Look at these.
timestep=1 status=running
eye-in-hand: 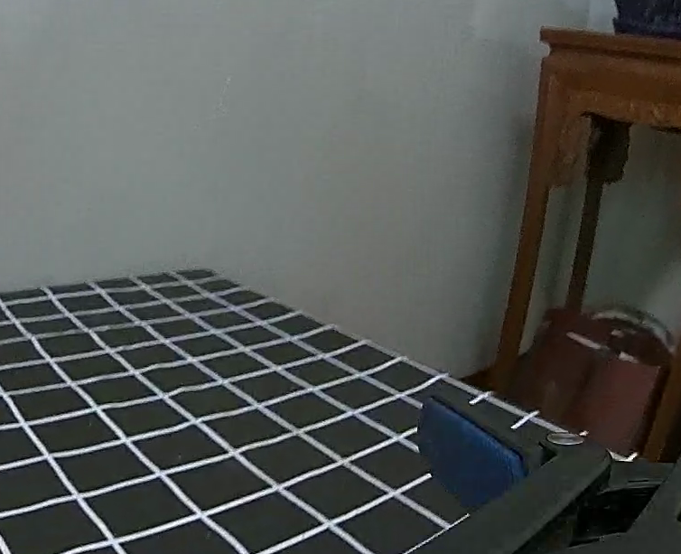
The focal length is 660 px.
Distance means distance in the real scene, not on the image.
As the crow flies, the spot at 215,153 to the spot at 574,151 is 550 millimeters.
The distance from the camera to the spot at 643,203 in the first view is 1175 millimeters.
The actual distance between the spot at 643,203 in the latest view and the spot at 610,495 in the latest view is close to 1226 millimeters.
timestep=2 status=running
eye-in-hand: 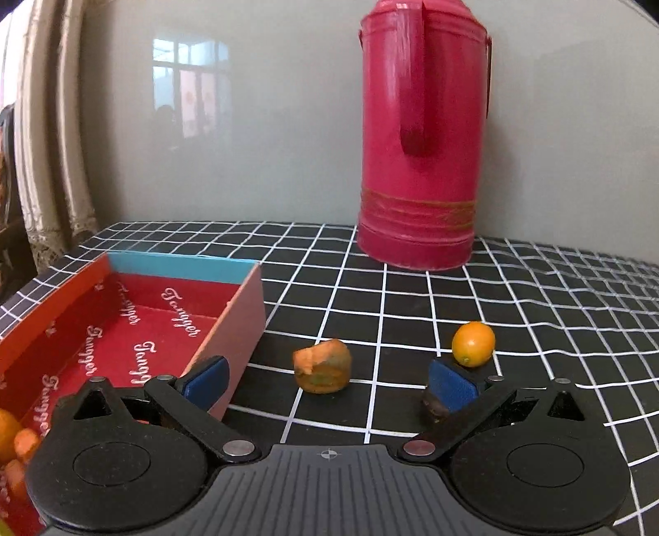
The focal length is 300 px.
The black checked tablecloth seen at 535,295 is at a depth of 275 millimeters.
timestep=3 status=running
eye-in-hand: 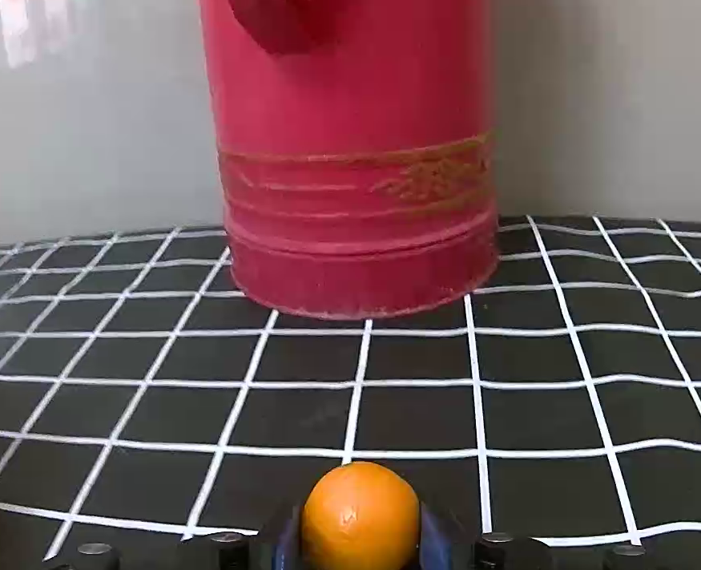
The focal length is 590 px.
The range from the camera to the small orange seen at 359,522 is 121 millimeters.
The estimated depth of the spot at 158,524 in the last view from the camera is 175 millimeters.
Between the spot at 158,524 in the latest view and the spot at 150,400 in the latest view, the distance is 69 millimeters.
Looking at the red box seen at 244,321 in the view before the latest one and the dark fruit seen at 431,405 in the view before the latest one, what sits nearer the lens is the dark fruit.
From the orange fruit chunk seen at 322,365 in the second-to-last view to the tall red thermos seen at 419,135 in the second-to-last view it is 209 millimeters.
